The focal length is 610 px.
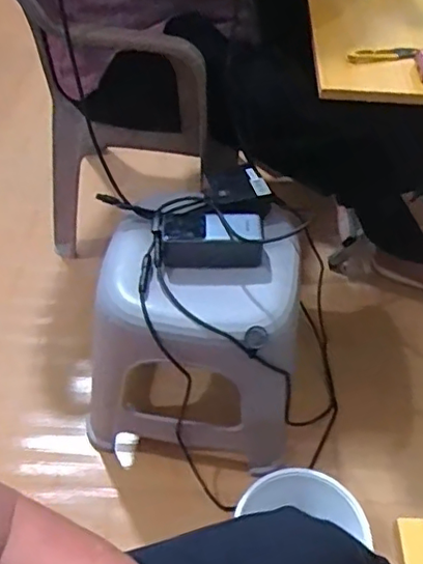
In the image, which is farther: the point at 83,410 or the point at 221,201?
the point at 83,410

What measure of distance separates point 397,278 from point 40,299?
0.65 meters

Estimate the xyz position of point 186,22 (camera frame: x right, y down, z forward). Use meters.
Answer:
(-0.035, -0.356, 0.817)

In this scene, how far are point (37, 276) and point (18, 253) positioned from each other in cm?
6.8

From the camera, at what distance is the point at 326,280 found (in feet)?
3.59

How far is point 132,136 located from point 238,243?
0.955 ft

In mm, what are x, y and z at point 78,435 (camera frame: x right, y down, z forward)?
(-191, 220, 897)

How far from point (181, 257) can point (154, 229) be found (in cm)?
5.0

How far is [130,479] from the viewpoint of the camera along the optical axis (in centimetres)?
90.4

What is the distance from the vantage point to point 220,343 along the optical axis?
0.71 metres

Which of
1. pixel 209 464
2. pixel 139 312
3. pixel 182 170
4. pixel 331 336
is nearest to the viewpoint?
pixel 139 312

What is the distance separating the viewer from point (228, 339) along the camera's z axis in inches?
27.66

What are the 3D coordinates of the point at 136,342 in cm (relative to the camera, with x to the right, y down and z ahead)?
(-9.0, 7.3, 74.4)

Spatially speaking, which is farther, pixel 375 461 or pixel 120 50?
pixel 375 461

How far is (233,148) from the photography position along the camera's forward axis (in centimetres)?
95.4

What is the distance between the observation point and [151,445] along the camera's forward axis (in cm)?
91.6

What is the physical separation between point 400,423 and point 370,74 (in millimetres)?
530

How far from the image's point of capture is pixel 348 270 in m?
1.17

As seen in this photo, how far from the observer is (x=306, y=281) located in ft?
3.57

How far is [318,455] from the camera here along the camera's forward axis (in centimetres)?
91.0

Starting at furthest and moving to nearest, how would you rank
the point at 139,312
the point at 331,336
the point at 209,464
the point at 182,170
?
the point at 182,170
the point at 331,336
the point at 209,464
the point at 139,312

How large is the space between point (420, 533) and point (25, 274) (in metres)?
0.90

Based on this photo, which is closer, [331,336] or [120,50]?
[120,50]
